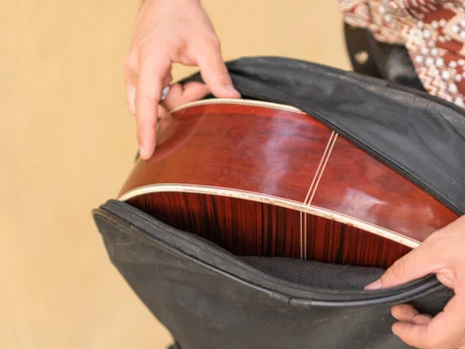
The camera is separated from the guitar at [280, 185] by 0.90 m.
